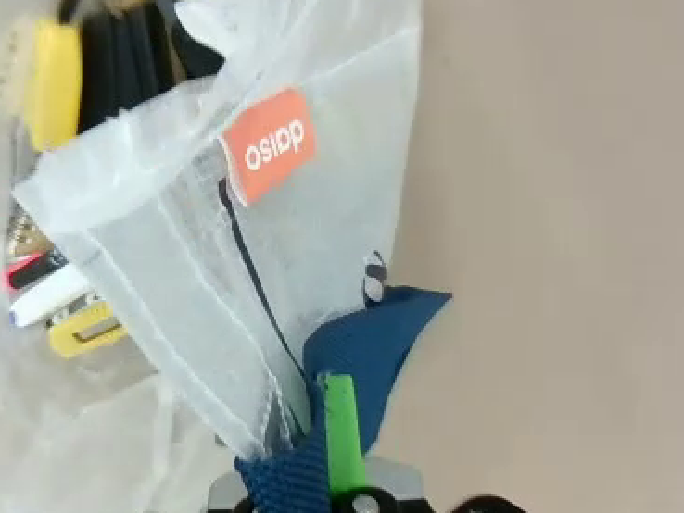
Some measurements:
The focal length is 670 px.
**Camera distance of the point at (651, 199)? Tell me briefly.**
Depth: 15.3 inches.

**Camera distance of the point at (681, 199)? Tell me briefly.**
Depth: 15.3 inches.

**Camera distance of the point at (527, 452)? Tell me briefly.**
Depth: 17.6 inches.

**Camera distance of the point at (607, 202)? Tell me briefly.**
Depth: 15.2 inches.

